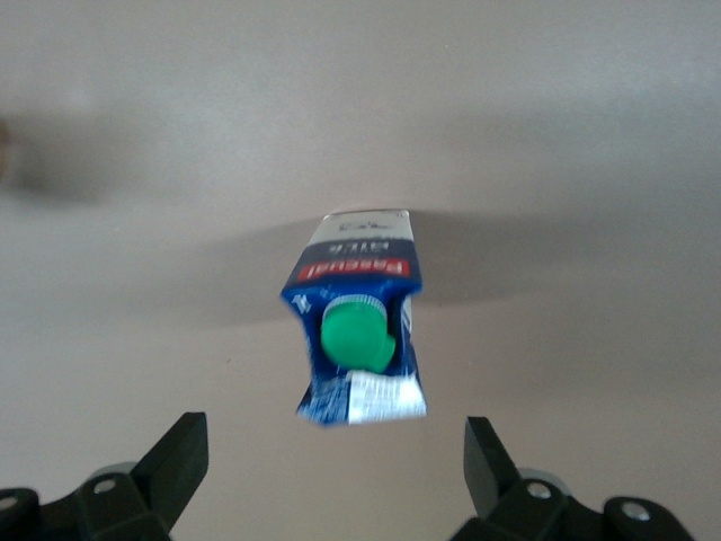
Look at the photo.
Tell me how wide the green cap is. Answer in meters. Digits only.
0.030
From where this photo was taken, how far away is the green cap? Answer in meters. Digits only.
0.199
